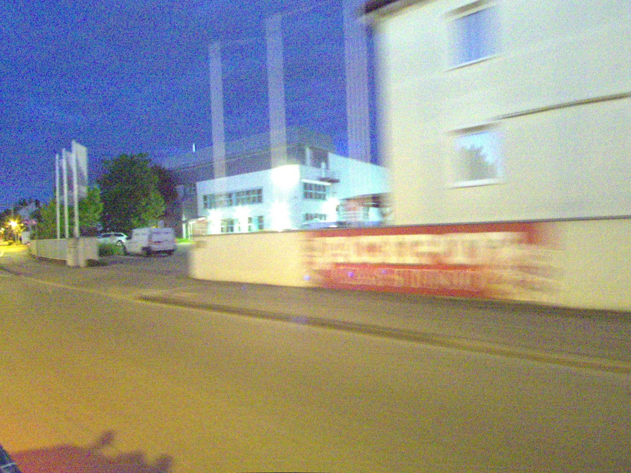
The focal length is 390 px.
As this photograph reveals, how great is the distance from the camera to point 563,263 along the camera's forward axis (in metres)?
7.00

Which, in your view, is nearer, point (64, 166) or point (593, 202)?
point (593, 202)

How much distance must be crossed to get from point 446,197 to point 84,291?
11.7 meters

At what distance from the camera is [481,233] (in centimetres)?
767

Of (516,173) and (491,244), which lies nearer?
(491,244)

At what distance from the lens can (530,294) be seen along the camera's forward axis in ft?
23.9

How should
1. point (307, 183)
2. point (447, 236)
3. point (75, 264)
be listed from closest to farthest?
point (447, 236)
point (75, 264)
point (307, 183)

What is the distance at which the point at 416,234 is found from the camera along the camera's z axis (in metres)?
8.38

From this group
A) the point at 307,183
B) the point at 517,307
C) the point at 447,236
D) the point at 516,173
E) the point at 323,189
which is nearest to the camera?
the point at 517,307

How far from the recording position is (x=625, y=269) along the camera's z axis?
659 cm

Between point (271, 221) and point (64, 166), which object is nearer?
point (64, 166)

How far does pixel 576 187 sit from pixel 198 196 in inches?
2050

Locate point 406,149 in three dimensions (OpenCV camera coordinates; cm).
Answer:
(248, -233, 1103)

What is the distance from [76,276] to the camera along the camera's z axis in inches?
670

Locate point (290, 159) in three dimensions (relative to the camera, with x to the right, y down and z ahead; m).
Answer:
(-2.96, -8.73, 45.80)

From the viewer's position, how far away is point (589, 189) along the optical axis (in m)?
8.77

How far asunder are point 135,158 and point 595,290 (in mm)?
51024

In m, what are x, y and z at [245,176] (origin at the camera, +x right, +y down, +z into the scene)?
(-9.12, -7.49, 50.01)

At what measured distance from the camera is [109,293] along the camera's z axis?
12.1 meters

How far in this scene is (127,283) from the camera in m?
13.6

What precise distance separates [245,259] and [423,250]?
5.21 m

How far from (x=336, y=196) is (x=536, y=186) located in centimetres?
4294

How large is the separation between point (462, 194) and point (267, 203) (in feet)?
128
